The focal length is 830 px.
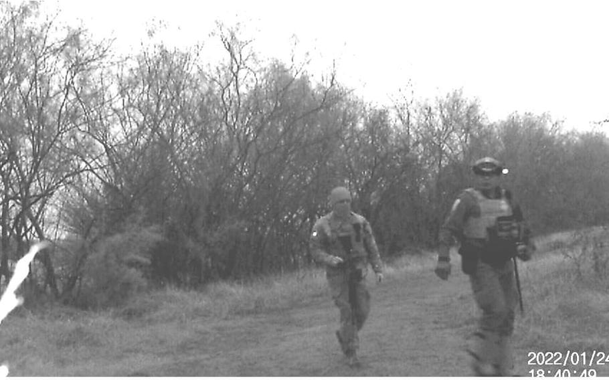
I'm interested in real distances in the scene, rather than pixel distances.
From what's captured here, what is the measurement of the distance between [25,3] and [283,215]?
12639 mm

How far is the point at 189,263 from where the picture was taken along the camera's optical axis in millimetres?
25578

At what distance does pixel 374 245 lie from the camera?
8961 mm

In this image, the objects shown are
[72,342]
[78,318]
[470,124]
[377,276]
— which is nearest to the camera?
[377,276]

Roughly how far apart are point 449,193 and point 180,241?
14327 millimetres

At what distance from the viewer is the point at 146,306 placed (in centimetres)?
1881

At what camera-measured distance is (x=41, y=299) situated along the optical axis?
20125 mm

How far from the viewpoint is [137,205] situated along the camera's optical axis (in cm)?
2256

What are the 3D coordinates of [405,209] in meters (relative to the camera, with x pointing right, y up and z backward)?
(4.28, -0.83, -35.12)

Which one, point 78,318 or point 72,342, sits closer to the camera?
point 72,342

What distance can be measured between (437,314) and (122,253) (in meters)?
9.86

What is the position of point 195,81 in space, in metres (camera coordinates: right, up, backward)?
(-3.35, 3.31, -25.47)

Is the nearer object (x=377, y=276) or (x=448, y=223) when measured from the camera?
(x=448, y=223)

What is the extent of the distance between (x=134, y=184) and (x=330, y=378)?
1556cm

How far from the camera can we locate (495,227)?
7.20 metres

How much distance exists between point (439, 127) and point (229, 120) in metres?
12.7

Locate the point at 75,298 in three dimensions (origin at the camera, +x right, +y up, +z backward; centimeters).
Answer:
(-567, -267, -2058)

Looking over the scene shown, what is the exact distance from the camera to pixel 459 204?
7.29m

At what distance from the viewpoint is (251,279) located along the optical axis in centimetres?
2636

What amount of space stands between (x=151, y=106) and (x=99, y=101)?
2.61m

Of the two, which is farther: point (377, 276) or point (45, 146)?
point (45, 146)

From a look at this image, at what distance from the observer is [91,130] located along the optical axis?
21.3 m

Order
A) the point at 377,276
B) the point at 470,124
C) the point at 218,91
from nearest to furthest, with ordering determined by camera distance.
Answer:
the point at 377,276, the point at 218,91, the point at 470,124
